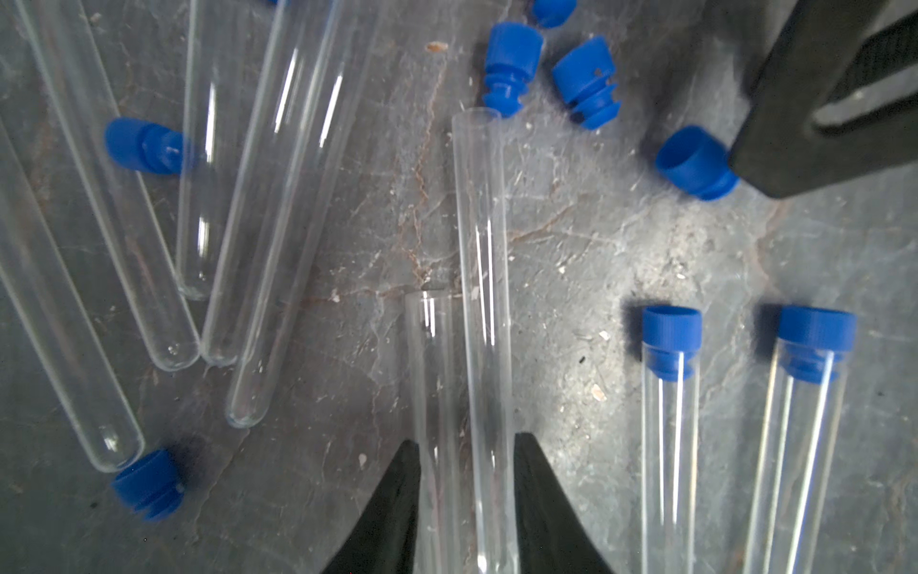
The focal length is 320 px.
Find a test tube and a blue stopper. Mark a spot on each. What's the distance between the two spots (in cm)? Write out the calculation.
Test tube: pixel (814, 345), depth ~ 9.3 cm
Blue stopper: pixel (693, 166), depth ~ 9.1 cm
Offset in the image plane ~ 6.1 cm
Depth offset = 9.3 - 9.1 = 0.2 cm
Distance = sqrt(offset in the image plane**2 + depth offset**2) = sqrt(6.1**2 + 0.2**2) = 6.1 cm
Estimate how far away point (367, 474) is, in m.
0.118
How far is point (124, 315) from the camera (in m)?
0.119
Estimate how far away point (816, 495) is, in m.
0.108
